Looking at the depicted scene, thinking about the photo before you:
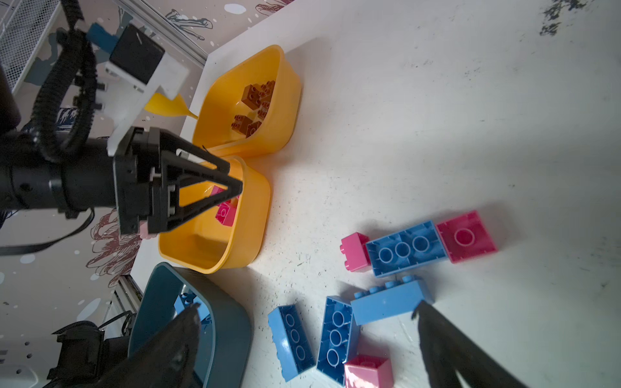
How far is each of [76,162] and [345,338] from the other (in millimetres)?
270

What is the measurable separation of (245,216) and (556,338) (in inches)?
11.89

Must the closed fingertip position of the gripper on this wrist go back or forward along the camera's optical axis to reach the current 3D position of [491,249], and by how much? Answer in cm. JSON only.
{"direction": "forward", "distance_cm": 6.6}

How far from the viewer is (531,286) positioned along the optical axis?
0.16m

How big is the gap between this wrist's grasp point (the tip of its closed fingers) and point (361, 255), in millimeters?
125

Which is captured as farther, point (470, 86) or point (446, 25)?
point (446, 25)

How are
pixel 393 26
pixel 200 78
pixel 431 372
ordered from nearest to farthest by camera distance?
pixel 431 372 → pixel 393 26 → pixel 200 78

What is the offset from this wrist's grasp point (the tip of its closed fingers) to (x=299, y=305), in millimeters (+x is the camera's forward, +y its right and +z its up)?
(176, -11, -81)

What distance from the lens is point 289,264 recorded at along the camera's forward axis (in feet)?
0.97

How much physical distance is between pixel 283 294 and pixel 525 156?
28.5 centimetres

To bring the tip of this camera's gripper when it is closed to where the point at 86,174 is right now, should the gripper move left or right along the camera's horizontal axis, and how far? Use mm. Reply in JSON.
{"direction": "left", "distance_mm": 175}

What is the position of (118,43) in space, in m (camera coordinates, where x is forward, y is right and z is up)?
(0.157, -0.137, 0.100)

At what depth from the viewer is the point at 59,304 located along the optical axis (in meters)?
0.58

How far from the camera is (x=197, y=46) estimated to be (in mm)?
739

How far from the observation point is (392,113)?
265mm

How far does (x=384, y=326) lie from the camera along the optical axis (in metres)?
0.21

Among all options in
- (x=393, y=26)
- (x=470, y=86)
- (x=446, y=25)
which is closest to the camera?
(x=470, y=86)

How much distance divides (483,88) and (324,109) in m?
0.19

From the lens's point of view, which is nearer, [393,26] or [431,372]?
[431,372]

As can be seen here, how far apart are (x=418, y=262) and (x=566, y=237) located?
9.9 cm

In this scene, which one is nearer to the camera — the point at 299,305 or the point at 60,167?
the point at 60,167

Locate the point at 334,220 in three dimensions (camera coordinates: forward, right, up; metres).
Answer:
(0.274, 0.033, -0.034)

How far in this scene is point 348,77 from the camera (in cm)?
32.6

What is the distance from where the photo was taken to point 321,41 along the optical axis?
1.273 feet

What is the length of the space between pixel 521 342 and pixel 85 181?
13.59 inches

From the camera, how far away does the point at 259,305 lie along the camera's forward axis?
0.31 m

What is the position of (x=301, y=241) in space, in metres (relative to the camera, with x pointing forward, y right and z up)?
(0.295, -0.009, -0.063)
